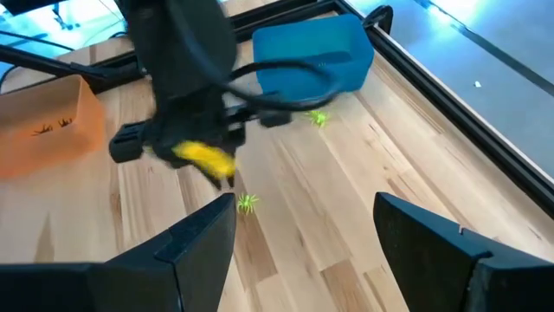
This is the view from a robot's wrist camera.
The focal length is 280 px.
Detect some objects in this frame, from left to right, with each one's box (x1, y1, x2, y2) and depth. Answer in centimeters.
orange plastic bin: [0, 75, 105, 178], 49.9 cm
blue plastic bin: [253, 15, 374, 101], 52.3 cm
green toy spider: [307, 110, 329, 127], 44.6 cm

